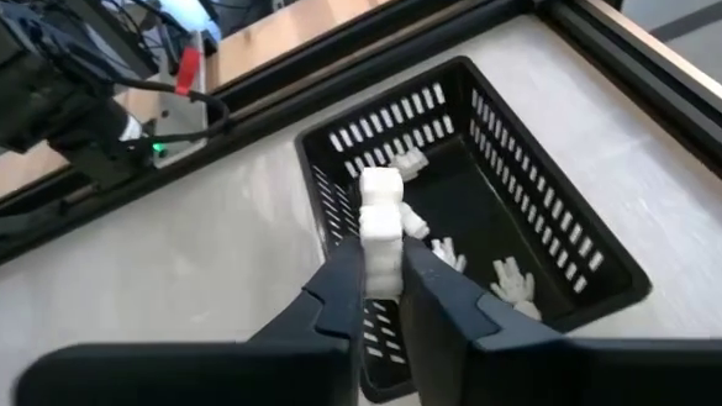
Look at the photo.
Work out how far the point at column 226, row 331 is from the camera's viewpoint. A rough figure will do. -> 25 centimeters.
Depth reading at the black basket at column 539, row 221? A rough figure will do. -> 20 centimeters.
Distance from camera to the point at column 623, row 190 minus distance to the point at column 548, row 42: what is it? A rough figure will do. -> -7 centimeters.
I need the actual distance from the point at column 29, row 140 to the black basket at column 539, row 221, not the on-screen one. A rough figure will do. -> 33 centimeters.
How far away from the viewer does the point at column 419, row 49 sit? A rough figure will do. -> 31 centimeters.
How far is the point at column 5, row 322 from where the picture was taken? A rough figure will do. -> 33 centimeters.
